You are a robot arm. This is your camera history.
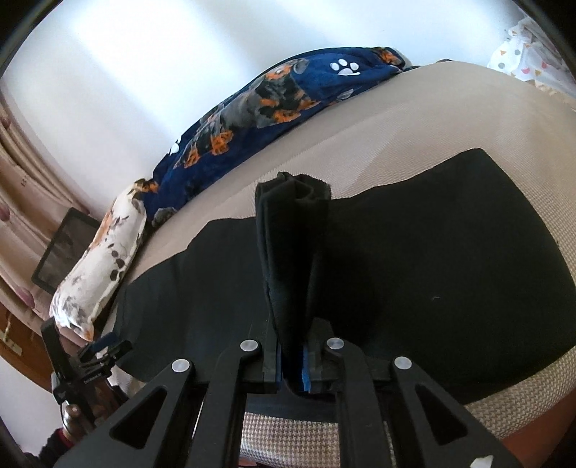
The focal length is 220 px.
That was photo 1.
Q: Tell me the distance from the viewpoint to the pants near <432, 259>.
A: Its depth is about 4.6 inches.
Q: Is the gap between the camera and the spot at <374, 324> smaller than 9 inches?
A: yes
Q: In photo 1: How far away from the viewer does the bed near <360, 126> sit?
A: The camera is 11.6 inches from the bed near <360, 126>.
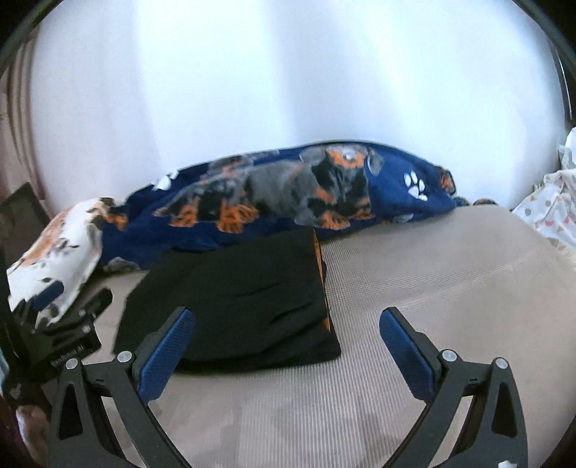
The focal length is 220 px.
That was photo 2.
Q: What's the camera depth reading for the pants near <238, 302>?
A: 9.8 inches or so.
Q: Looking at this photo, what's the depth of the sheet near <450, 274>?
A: 10.0 inches.
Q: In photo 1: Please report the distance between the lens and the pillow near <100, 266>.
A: The pillow near <100, 266> sits about 18.2 inches away.
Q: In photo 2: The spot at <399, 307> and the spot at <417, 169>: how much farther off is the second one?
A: That's about 6.7 inches.
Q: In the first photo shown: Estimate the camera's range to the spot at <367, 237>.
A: Its depth is about 6.1 inches.
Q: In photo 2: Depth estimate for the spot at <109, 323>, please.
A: Approximately 11.3 inches.
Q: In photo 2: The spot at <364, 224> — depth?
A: The depth is 15.4 inches.
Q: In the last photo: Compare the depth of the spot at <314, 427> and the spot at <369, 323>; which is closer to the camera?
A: The spot at <314, 427> is closest.
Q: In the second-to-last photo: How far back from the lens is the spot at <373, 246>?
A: The camera is 5.8 inches from the spot at <373, 246>.
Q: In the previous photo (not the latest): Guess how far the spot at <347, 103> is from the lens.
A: It's 15.5 inches away.
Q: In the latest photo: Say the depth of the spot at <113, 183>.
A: 19.9 inches.
